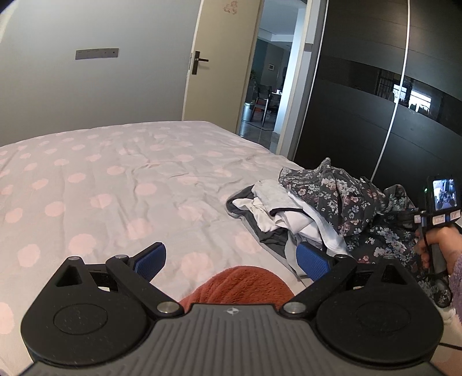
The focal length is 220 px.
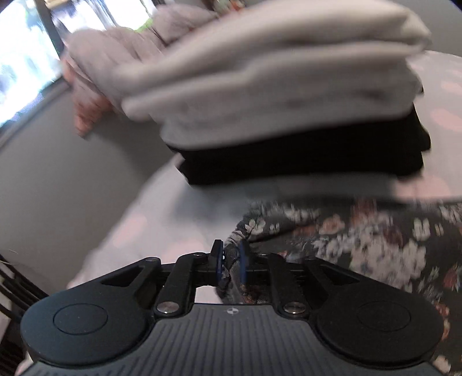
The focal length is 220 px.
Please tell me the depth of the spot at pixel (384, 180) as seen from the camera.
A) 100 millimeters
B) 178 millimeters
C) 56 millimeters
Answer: B
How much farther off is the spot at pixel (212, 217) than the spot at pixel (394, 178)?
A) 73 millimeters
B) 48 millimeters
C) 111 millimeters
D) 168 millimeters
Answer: A
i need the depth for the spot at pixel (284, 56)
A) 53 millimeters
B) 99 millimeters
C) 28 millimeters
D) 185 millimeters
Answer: B
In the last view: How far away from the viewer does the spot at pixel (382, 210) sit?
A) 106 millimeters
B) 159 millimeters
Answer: B
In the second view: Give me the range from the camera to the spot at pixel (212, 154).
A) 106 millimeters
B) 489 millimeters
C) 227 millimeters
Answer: C
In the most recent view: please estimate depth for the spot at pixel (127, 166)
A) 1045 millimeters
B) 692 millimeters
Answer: A
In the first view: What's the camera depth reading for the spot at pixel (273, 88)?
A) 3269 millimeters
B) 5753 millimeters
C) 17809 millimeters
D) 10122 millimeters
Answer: A
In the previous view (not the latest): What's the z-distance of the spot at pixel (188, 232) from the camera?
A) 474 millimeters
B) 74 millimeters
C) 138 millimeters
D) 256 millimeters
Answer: A
